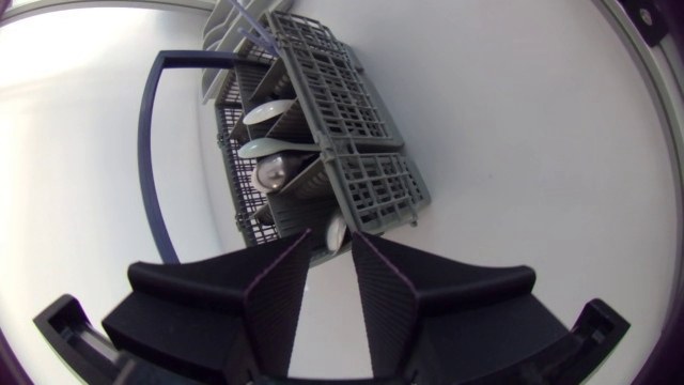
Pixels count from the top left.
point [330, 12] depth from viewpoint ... 0.286 meters
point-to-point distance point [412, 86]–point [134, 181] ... 0.749 meters
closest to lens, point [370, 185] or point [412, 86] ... point [370, 185]
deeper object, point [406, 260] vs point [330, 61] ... point [330, 61]
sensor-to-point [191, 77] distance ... 0.813 meters
